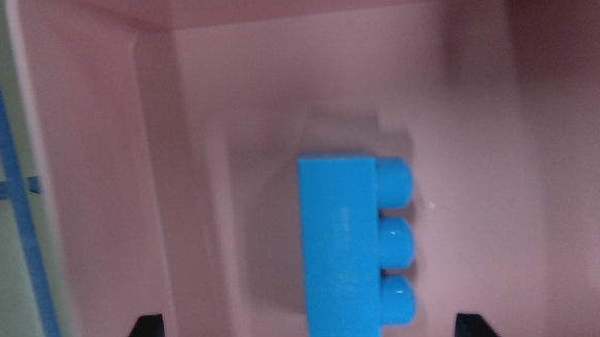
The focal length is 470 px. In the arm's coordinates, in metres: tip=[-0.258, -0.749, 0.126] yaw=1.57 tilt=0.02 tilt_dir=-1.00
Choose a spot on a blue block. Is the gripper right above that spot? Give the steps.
Blue block: at (350, 244)
Spot straight below the gripper: (301, 235)
Gap right in the image ≈ 0.026 m
Gap up in the image ≈ -0.004 m
Image right, in the arm's axes = (cos(yaw), sin(yaw)) = (cos(1.57), sin(1.57)) = (0.001, 1.000)
Image up, in the arm's axes = (-sin(yaw), cos(yaw)) = (-1.000, 0.001)
Move = gap right × image right + gap up × image up = 0.026 × (0.001, 1.000) + (-0.004) × (-1.000, 0.001) = (0.004, 0.026) m
New position = tip + move = (-0.258, -0.749) + (0.004, 0.026) = (-0.254, -0.723) m
Length of the move = √(0.004² + 0.026²) = 0.026 m
Lined up (within 0.02 m)? 0.026 ≥ 0.02, so no
